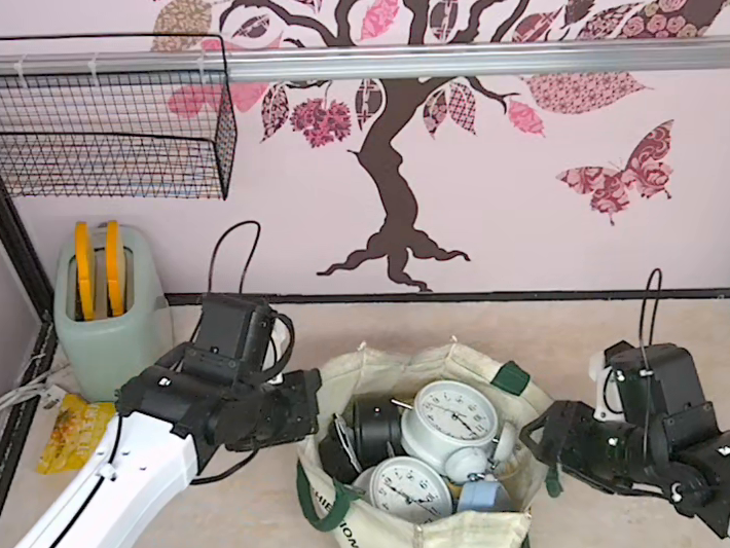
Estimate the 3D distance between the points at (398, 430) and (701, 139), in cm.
64.0
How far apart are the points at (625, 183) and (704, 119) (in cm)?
13.8
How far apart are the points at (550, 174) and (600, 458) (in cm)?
56.7
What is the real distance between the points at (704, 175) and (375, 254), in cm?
51.9
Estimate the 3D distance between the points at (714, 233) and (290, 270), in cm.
70.0
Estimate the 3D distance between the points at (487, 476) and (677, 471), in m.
0.270
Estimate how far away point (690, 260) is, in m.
1.245
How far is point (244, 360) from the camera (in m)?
0.646
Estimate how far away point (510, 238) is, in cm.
123.3
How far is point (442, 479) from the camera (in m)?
0.847
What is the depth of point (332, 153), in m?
1.083
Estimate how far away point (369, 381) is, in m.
0.914
